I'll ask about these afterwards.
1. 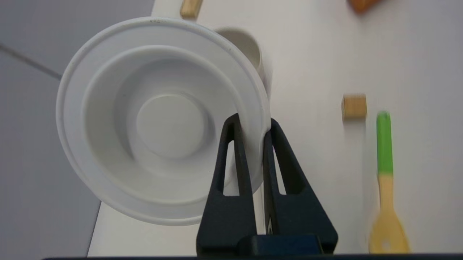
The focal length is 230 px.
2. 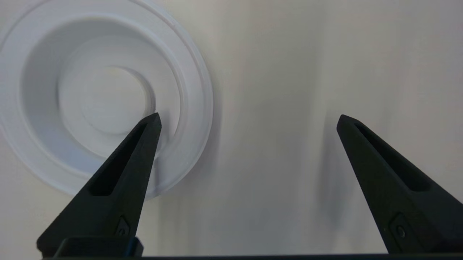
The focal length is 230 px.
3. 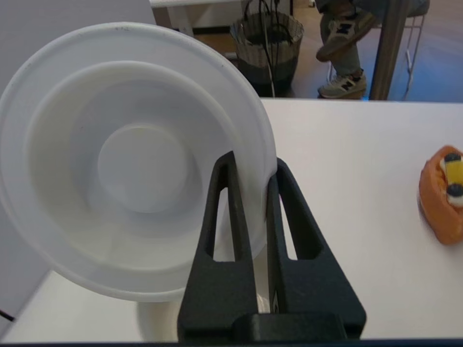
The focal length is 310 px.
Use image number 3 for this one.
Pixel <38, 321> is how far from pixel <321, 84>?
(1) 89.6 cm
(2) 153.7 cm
2
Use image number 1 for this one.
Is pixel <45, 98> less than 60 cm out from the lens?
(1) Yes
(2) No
1
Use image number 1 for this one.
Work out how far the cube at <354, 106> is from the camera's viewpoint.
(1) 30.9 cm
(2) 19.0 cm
1
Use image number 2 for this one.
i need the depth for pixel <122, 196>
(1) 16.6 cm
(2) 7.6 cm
2
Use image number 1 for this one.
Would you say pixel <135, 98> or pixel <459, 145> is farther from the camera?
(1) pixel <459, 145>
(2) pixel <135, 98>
1
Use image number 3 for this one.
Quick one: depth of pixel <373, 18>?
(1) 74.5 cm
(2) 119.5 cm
2
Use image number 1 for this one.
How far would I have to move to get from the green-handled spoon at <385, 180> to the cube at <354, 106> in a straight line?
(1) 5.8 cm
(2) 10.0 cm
2
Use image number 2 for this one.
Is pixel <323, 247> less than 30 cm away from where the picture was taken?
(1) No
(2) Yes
2
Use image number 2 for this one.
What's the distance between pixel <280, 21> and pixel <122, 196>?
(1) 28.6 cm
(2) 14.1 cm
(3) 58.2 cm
2
